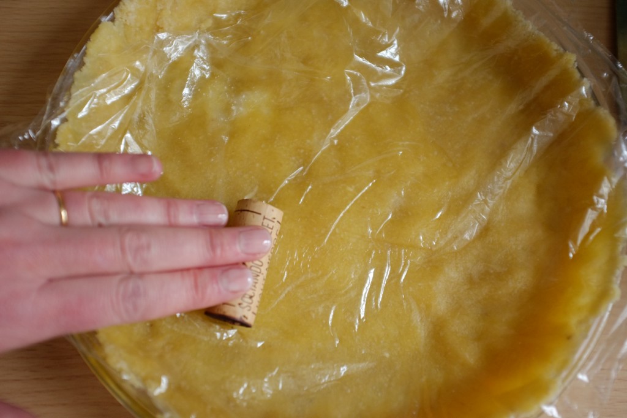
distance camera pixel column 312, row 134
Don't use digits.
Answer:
Thirty-three centimetres.
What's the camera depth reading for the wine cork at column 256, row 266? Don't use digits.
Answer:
Twenty-nine centimetres.
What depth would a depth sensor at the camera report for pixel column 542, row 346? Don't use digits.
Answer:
Twenty-eight centimetres.
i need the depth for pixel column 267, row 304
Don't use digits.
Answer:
Thirty centimetres.
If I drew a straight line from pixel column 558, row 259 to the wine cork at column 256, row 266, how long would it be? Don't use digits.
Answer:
Eleven centimetres.
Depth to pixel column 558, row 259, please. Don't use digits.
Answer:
Thirty centimetres.
